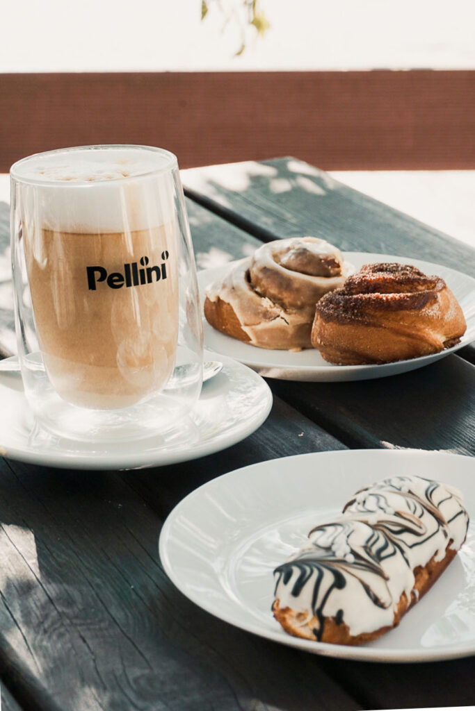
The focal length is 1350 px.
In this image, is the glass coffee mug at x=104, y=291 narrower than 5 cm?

nope

